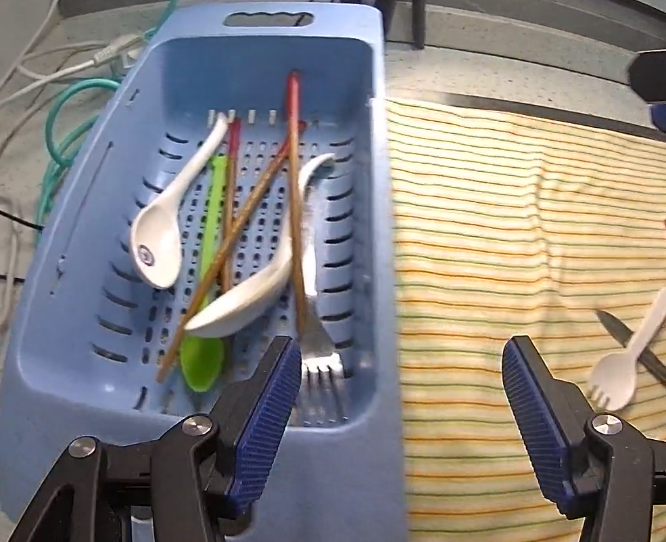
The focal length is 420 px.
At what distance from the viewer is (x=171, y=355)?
22.9cm

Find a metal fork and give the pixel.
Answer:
(319, 348)

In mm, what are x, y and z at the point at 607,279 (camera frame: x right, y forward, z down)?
(176, 228, 9)

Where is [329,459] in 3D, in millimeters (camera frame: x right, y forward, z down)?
(-3, 139, 67)

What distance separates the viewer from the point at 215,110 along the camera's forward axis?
1.051 ft

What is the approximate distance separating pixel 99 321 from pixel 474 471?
22.1 cm

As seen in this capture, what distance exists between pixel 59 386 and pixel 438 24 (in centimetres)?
46.2

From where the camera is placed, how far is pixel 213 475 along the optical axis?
7.3 centimetres

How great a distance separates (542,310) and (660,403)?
101mm

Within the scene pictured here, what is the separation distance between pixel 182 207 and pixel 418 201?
16.4 cm

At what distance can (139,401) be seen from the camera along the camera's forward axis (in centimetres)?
21.3

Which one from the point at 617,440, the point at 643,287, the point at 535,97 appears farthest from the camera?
the point at 535,97

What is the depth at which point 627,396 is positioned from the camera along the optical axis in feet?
0.616

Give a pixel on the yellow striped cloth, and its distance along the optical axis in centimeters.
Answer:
(478, 204), 25.4 centimeters

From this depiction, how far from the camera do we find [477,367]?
200 millimetres

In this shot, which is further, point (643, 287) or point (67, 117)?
point (67, 117)

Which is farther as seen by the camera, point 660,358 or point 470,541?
point 660,358

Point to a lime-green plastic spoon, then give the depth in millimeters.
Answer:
(201, 363), 220 millimeters

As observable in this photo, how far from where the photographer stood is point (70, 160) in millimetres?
290

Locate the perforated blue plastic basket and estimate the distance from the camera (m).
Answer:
(343,517), 0.129 m

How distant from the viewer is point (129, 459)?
0.076 metres

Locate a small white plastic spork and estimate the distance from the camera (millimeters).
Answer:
[630,354], 201 millimeters
